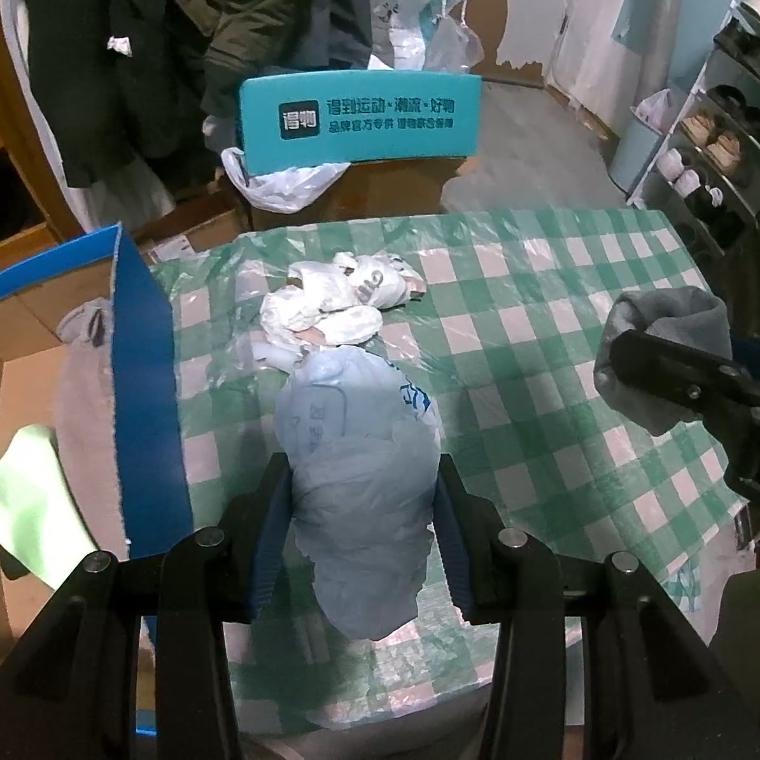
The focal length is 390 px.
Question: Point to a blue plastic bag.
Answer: [361, 466]

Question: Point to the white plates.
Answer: I can't find the white plates in this picture.

